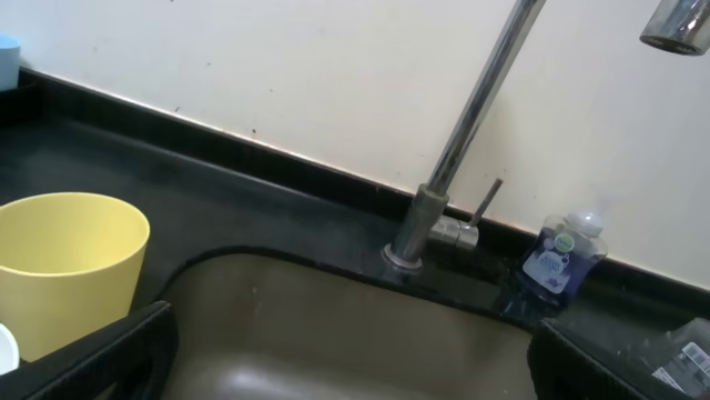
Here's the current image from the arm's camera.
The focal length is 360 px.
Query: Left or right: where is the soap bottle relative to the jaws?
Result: right
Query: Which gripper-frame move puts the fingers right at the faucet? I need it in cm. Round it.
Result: right 19 cm; up 6 cm; forward 17 cm
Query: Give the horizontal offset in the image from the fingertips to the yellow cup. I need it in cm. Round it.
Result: left 19 cm
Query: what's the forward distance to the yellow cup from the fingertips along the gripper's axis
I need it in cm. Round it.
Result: ~13 cm
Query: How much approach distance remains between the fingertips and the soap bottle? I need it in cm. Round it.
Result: ~29 cm
